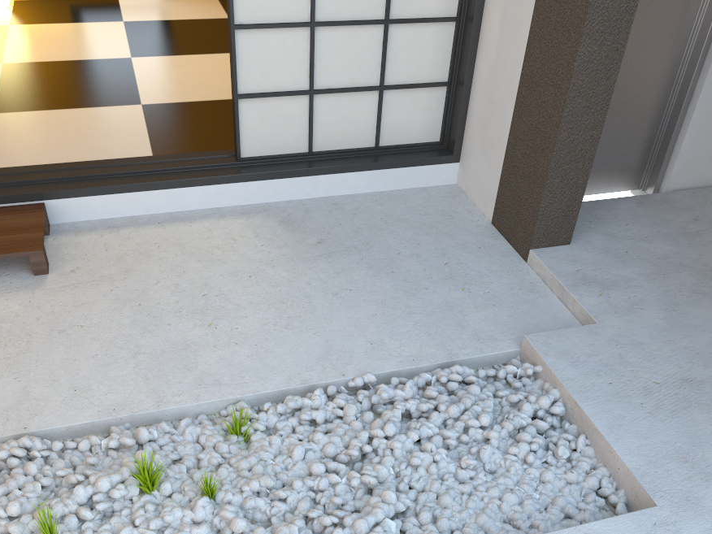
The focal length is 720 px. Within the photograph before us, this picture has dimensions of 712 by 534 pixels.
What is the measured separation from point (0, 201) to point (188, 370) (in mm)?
1146

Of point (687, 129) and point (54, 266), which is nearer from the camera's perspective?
point (54, 266)

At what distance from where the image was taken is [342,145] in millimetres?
3164

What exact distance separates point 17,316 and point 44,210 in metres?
0.54

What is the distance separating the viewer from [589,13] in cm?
230

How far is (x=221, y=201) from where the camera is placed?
3.01m

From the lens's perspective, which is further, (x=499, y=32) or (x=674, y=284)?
(x=499, y=32)

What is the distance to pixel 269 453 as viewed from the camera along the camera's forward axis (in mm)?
1912

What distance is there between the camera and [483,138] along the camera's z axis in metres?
3.03

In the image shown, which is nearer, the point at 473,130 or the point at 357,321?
the point at 357,321

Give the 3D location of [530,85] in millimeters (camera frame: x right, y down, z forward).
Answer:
(621, -641, 2647)

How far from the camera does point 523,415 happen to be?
2059mm

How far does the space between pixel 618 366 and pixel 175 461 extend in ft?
4.44

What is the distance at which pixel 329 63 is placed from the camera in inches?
116

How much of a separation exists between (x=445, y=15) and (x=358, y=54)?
38cm

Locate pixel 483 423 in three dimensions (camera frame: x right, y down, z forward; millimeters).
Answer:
(363, 445, 2018)

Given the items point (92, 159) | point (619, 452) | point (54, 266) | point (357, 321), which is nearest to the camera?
point (619, 452)

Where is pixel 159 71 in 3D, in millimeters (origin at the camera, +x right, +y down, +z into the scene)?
(-1045, -1031, 3934)

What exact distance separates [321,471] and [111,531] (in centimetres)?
54

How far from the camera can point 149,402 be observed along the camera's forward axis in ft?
6.68

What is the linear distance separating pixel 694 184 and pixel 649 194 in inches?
9.6

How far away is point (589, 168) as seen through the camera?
2.63 meters

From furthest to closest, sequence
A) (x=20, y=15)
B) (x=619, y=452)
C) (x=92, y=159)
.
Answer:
1. (x=20, y=15)
2. (x=92, y=159)
3. (x=619, y=452)
